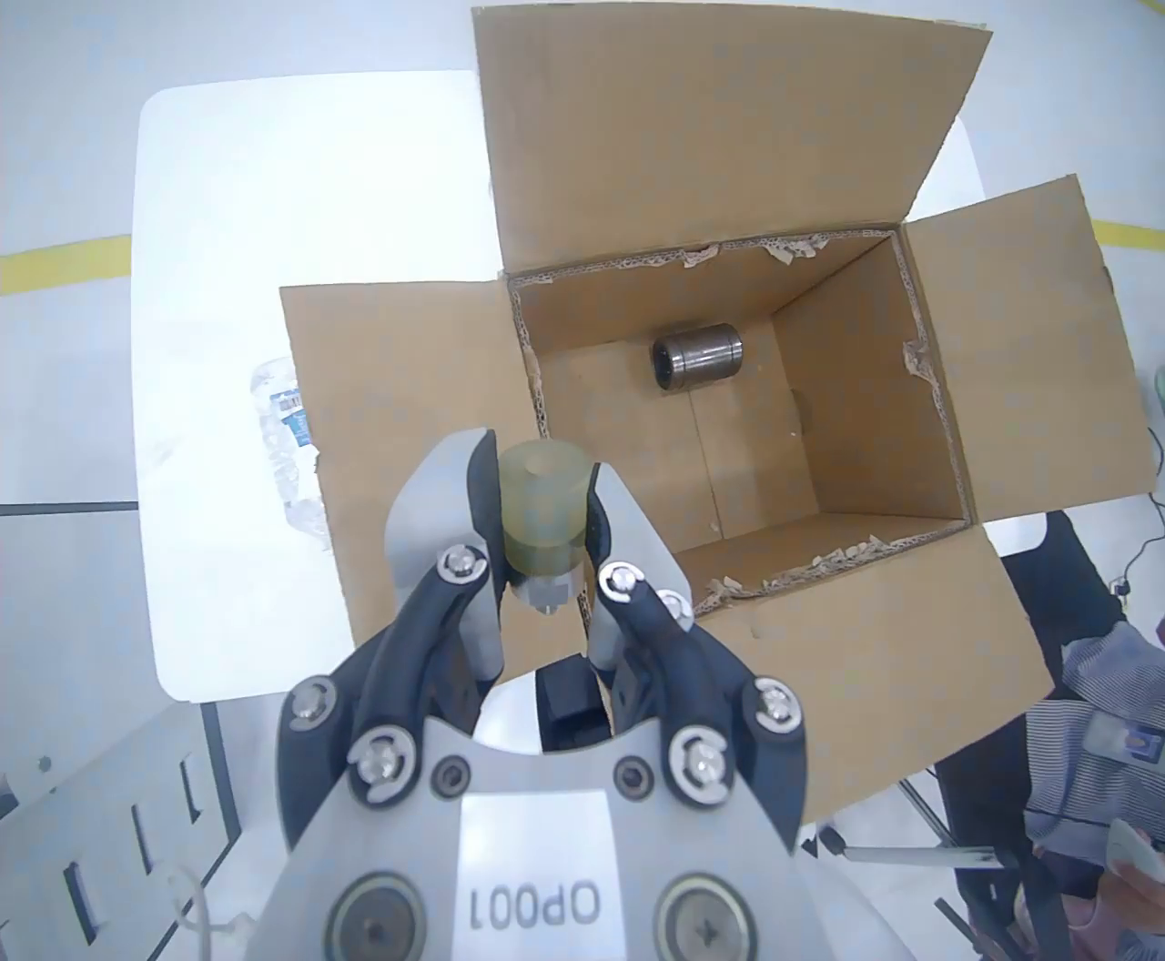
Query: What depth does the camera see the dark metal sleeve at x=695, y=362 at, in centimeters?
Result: 39.2 cm.
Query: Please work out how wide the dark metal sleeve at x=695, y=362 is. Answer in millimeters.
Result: 51 mm.
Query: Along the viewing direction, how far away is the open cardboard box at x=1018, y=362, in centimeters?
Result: 28.2 cm.
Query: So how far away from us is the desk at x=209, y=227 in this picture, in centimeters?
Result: 38.9 cm.
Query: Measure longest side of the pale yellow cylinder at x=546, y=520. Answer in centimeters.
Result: 3.7 cm.
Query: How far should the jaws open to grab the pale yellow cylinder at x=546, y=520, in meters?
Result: 0.022 m.
